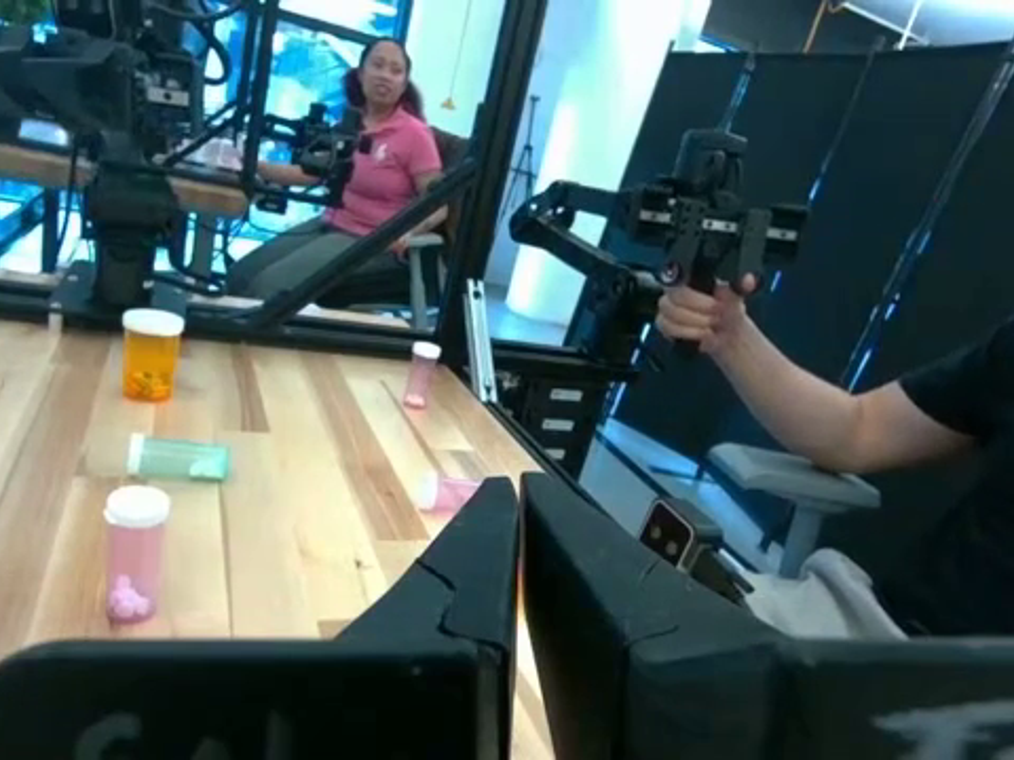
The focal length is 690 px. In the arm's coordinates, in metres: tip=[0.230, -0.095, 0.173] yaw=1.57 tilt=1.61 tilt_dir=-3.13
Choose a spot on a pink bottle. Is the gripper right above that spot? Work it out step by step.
Pink bottle: at (136, 503)
Going straight down, the gripper lands: below the picture
Offset right in the picture ≈ -0.131 m
Offset up in the picture ≈ 0.186 m
Picture right, in the arm's axes = (cos(yaw), sin(yaw)) = (cos(1.57), sin(1.57)) = (0.001, 1.000)
Picture up, in the arm's axes = (-sin(yaw), cos(yaw)) = (-1.000, 0.001)
Move = offset right * picture right + offset up * picture up = -0.131 * (0.001, 1.000) + 0.186 * (-1.000, 0.001) = (-0.186, -0.131) m
Target = tip + move = (0.230, -0.095) + (-0.186, -0.131) = (0.044, -0.226) m
Length of the move = sqrt((-0.186)^2 + (-0.131)^2) = 0.228 m
Lined up (within 0.02 m)? 0.228 >= 0.02, so no
